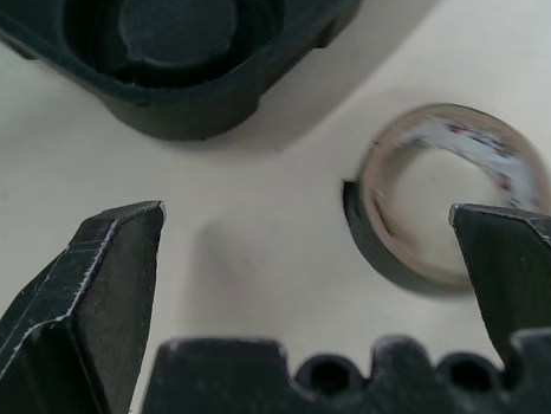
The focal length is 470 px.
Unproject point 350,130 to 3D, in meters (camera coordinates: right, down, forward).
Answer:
(0.023, -0.023, 0.143)

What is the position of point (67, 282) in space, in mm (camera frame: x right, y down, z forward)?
(-29, 10, 65)

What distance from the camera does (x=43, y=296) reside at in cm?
6.3

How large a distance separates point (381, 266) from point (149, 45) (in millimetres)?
85

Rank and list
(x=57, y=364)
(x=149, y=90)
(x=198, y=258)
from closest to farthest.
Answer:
(x=57, y=364) < (x=149, y=90) < (x=198, y=258)

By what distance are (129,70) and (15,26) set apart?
0.095 ft

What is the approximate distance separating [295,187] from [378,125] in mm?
34

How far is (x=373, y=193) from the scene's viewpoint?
124 millimetres

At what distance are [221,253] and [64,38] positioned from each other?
68 millimetres

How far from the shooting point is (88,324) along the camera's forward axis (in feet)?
0.205

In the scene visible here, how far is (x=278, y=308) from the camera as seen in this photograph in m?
0.125

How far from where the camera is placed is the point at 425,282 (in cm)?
12.1

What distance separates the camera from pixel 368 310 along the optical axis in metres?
0.127

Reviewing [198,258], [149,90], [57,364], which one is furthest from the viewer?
[198,258]

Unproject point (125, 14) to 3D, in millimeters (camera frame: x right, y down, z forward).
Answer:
(-40, -52, 125)

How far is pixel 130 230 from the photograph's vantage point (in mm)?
82

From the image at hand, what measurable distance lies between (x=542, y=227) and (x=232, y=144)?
8.7cm

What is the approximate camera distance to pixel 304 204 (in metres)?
0.134

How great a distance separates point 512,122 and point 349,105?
5.2cm

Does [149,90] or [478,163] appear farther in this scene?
[478,163]

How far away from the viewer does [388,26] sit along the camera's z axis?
0.153 m

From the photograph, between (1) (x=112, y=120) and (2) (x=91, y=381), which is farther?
(1) (x=112, y=120)
